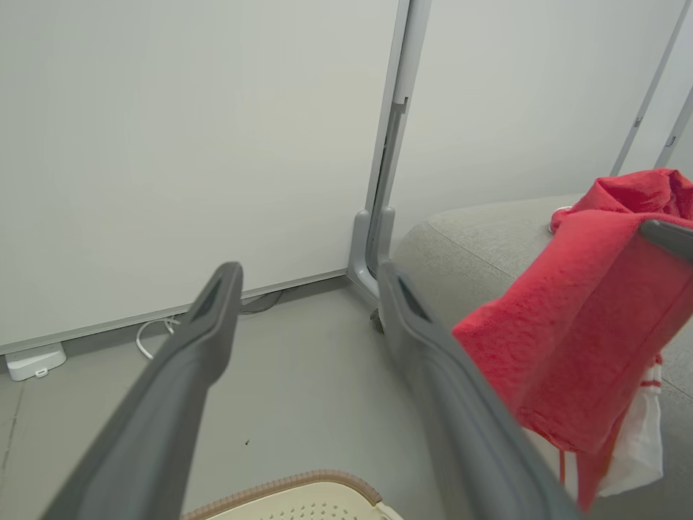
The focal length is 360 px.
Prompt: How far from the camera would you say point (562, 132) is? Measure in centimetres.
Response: 110.4 centimetres.

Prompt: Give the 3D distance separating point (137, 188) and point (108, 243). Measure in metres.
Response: 0.112 metres.

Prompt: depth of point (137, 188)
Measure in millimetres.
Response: 575 millimetres.

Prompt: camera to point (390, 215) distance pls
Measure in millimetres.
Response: 915 millimetres.

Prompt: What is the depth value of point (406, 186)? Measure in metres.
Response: 0.901 metres.

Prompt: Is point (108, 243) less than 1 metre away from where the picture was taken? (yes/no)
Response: Yes.

